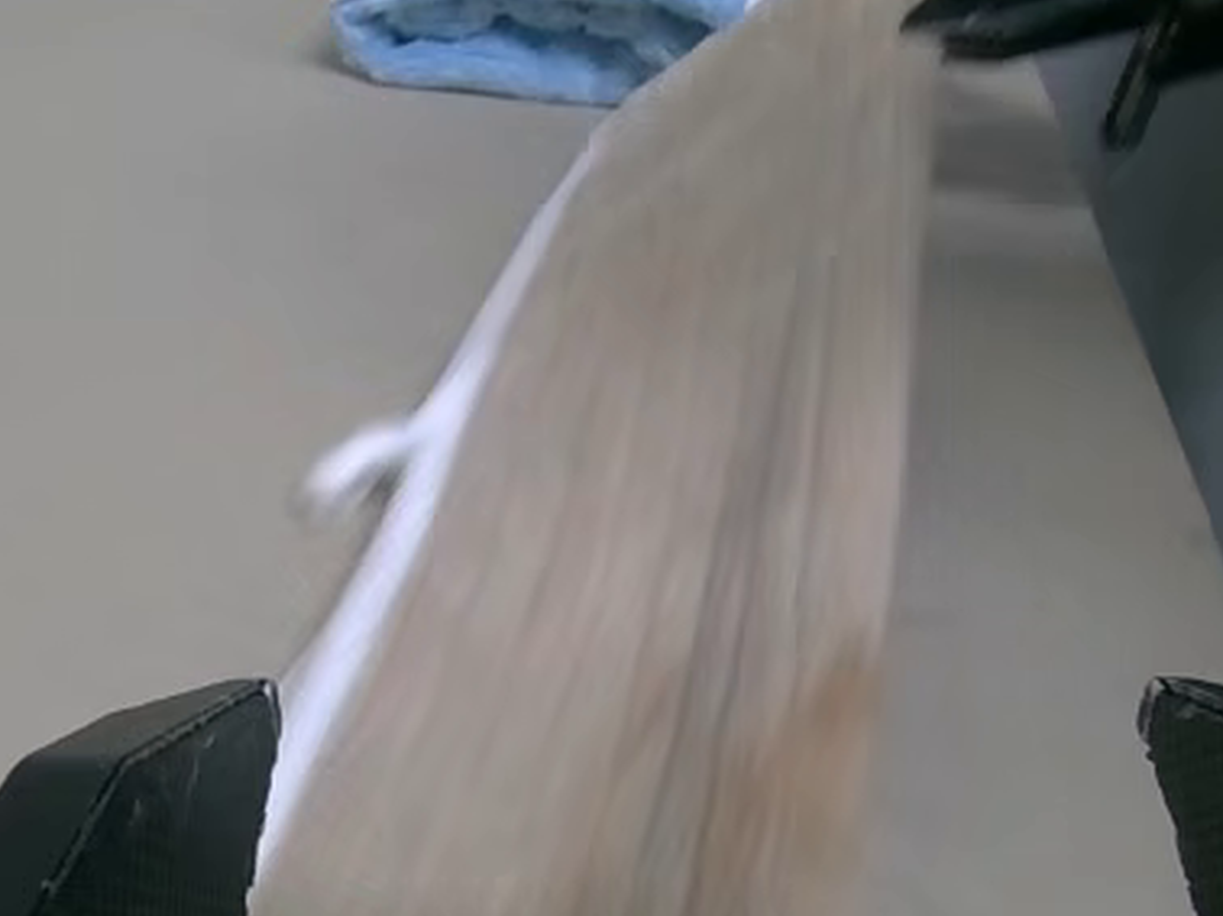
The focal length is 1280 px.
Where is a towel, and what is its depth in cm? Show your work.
Pixel: (655, 652)
Edges: (325, 622), (867, 734)
Size in pixels = sqrt((867 - 325)^2 + (734 - 622)^2) = 553 px
Physical size: about 10.9 cm
Depth = focal length * physical size / size in pixels = 1280 * 10.9 / 553 = 25.2 cm
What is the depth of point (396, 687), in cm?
24.5
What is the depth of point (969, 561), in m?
0.29
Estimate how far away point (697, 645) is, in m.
0.26
